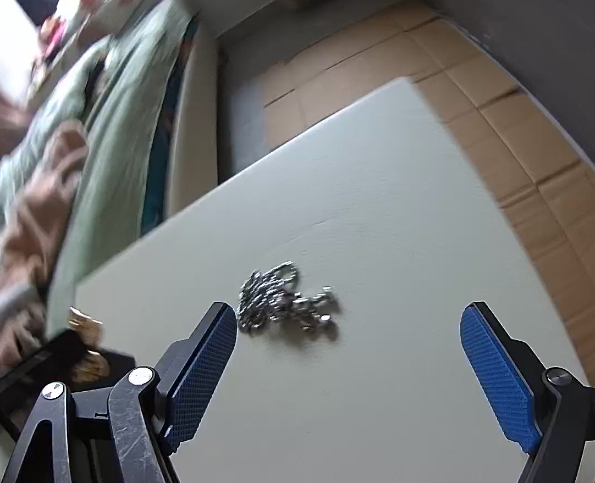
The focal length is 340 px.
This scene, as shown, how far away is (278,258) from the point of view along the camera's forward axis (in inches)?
8.37

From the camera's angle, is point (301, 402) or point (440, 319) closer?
point (440, 319)

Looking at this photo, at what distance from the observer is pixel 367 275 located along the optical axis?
0.573 ft

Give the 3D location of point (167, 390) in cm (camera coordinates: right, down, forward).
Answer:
(-3.4, 3.7, 7.5)

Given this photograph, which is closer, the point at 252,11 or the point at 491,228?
the point at 491,228

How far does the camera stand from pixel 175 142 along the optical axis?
75.6 cm

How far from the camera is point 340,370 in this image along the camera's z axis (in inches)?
6.40

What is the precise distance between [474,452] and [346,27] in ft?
4.312

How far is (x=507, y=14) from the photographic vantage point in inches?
19.21

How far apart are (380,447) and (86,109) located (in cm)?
93.2

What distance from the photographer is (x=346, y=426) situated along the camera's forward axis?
149 mm

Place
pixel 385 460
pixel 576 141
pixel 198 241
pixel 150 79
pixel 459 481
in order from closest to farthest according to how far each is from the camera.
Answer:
pixel 459 481 → pixel 385 460 → pixel 198 241 → pixel 576 141 → pixel 150 79

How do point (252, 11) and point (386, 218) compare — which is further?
point (252, 11)

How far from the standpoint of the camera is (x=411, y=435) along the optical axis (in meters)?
0.130

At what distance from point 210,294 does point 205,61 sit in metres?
1.204

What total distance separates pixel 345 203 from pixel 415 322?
8.4cm

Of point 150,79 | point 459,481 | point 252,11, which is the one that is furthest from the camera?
point 252,11

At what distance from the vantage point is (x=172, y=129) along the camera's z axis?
0.787 m

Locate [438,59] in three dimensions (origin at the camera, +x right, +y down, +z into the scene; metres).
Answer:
(0.376, -0.504, 0.778)

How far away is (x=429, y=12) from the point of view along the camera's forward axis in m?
0.878

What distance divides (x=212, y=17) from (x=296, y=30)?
45.8 centimetres

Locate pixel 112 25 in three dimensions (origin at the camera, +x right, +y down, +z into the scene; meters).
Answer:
(-0.954, -1.009, 1.225)

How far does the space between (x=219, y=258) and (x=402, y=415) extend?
0.534 ft
